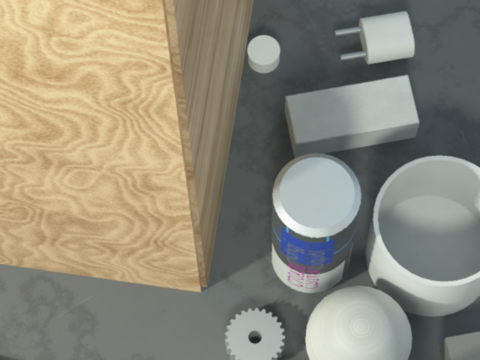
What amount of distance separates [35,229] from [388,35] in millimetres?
289

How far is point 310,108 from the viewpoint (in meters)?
1.069

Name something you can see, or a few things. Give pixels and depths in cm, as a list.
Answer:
- cap (263, 54): 109.9 cm
- box (352, 116): 106.7 cm

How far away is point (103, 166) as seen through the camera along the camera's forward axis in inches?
33.19

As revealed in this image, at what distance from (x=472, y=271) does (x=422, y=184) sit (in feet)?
0.224

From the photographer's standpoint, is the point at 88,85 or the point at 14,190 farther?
the point at 14,190

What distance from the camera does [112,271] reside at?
1.041 m

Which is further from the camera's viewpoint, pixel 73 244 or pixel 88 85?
pixel 73 244

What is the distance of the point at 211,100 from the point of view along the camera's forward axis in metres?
0.890

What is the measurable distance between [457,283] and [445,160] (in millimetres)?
82

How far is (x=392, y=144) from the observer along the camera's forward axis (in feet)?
3.581

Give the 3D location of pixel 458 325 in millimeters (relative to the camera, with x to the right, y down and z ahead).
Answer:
(146, 97, 1048)

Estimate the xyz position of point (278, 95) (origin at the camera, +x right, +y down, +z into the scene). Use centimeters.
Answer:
(2.7, -5.9, 110.5)

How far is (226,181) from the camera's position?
108.4 cm

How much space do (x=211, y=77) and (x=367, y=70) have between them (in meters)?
0.263

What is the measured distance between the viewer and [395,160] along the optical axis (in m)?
1.088

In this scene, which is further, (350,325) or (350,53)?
(350,53)

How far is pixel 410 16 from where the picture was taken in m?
1.124
